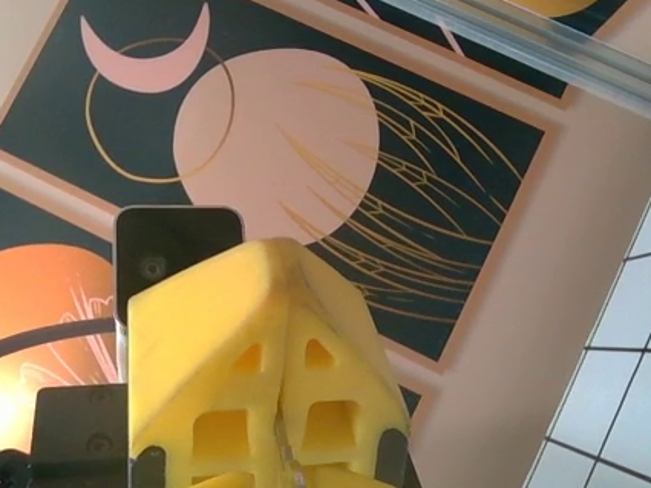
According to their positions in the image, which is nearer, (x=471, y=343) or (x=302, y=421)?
(x=302, y=421)

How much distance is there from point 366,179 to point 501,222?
0.548 feet

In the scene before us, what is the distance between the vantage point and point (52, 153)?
0.728 metres

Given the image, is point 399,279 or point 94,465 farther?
point 399,279

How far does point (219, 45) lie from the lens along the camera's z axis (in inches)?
29.87

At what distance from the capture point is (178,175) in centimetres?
73.3

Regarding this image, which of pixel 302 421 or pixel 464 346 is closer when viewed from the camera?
pixel 302 421

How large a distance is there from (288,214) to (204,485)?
65.7 centimetres

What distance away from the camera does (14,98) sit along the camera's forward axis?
2.415ft

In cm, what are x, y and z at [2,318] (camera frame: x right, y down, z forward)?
(-39.1, 9.0, 69.4)

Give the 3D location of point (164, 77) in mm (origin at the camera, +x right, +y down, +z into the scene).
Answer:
(-201, -208, 750)

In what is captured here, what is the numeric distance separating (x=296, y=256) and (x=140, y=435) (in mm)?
39

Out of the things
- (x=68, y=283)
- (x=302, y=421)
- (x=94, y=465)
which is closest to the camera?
(x=302, y=421)

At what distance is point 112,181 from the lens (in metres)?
0.727

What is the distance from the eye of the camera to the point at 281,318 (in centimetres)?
9.4

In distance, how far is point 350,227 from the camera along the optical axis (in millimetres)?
734

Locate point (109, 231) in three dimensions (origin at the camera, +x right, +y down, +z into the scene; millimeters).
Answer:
(-263, -15, 717)

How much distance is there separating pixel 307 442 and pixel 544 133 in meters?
0.726

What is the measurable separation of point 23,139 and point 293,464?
746mm

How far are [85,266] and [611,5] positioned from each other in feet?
2.149

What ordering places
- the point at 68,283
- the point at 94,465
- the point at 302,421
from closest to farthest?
the point at 302,421 → the point at 94,465 → the point at 68,283

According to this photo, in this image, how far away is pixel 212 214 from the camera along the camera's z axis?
7.80 inches

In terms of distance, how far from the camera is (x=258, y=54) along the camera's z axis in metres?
0.760
